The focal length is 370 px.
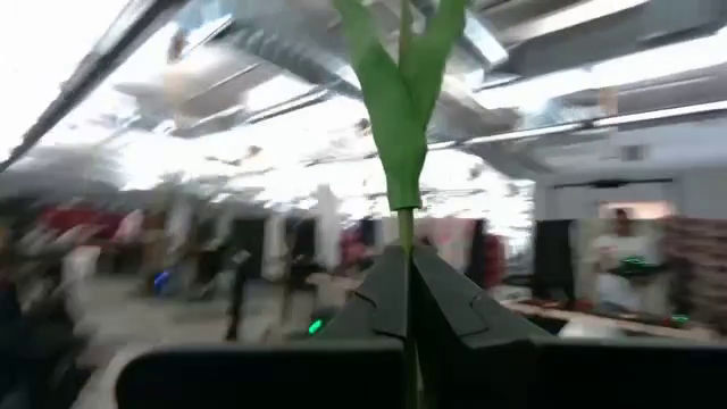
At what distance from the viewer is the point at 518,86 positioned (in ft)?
9.56

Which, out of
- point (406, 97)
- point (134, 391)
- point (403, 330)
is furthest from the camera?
point (406, 97)

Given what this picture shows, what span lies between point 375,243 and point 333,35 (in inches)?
79.49

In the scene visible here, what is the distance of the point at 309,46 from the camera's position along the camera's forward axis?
2.94 meters

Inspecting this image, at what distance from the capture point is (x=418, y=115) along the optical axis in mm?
137

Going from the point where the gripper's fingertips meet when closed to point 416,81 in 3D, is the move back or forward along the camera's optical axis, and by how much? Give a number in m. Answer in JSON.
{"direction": "forward", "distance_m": 0.030}

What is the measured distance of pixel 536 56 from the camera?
278.8 centimetres

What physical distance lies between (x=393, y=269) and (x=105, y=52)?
2993mm

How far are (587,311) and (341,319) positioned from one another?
301.0 centimetres

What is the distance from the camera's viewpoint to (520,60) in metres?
2.85

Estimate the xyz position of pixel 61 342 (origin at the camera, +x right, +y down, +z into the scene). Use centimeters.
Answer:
(-34.3, 16.2, 41.9)

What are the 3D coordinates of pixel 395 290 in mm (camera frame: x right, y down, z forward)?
(7, 18, 76)

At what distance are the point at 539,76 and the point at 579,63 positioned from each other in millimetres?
272

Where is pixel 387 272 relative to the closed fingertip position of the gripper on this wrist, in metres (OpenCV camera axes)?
(-0.005, -0.002, -0.024)

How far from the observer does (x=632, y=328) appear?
2.20 m

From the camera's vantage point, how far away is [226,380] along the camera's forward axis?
0.03 m

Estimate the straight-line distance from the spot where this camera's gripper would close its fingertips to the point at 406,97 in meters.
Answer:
0.06

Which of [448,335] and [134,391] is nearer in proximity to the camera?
[134,391]

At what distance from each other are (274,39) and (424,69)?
2972mm

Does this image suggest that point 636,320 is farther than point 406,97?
Yes

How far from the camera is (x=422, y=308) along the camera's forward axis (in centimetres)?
8.1

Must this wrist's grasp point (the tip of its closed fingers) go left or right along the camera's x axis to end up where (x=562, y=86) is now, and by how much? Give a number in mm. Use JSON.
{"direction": "right", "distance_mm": 1543}

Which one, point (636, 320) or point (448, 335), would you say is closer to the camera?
point (448, 335)

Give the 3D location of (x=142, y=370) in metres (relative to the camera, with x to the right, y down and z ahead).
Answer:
(-0.020, 0.016, 0.034)

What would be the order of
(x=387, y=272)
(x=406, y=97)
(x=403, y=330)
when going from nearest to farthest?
1. (x=403, y=330)
2. (x=387, y=272)
3. (x=406, y=97)

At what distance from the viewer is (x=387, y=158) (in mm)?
133

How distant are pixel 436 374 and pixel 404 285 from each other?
1.8 cm
